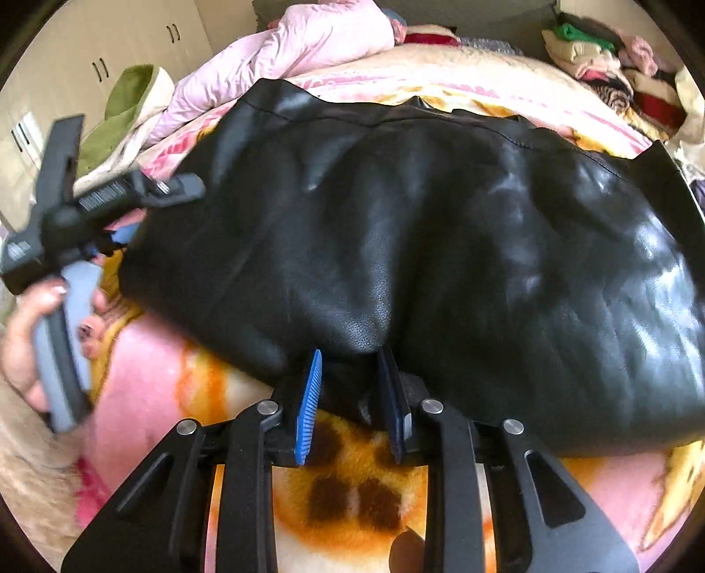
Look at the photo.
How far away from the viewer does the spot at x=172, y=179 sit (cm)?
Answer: roughly 13.9 cm
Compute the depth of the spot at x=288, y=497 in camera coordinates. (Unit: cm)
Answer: roughly 8.6 cm
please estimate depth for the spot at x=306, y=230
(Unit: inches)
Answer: roughly 5.4 in
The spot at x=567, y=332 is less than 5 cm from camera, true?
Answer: nope
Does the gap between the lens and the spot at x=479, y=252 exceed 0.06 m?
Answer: yep
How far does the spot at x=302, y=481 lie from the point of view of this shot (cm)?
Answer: roughly 9.1 cm
